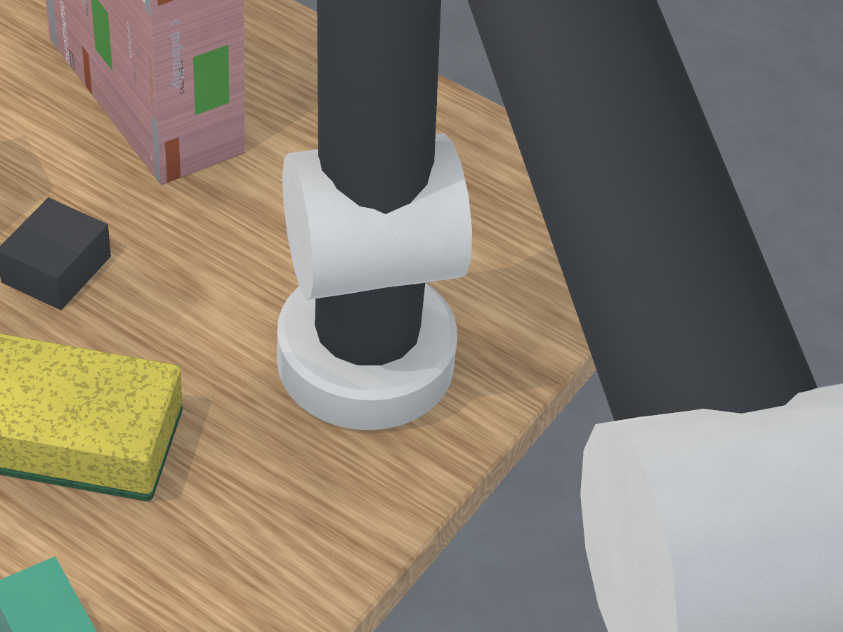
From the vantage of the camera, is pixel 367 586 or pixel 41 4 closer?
pixel 367 586

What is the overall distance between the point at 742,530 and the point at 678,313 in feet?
0.25

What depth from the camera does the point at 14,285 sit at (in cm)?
110.6

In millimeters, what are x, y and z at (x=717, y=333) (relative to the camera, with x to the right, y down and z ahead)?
(87, 5, 542)

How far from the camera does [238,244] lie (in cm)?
114.6

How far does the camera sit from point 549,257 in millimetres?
1156

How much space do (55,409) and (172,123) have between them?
22.6 centimetres

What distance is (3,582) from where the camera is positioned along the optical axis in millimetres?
928

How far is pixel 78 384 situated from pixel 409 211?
21.2 cm

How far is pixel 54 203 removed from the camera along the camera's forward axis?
1.12 metres

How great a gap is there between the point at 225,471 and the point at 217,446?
0.061 feet

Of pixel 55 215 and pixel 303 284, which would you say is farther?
pixel 55 215

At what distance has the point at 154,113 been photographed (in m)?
1.13

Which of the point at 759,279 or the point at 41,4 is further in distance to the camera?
the point at 41,4

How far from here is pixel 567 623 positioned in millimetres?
1815

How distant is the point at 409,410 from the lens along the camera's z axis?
3.436ft

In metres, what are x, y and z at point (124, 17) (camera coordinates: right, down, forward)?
(-0.179, -0.180, 1.112)
